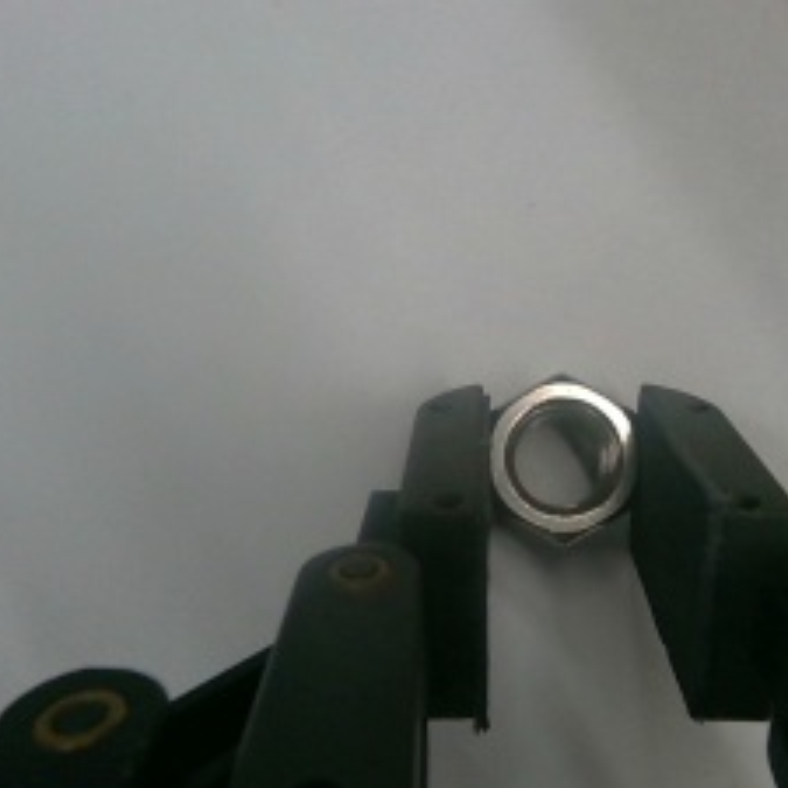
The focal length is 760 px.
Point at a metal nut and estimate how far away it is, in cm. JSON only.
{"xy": [562, 408], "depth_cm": 9.3}
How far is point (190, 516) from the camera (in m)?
0.11
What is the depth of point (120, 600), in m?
0.11
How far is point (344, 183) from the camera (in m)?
0.12
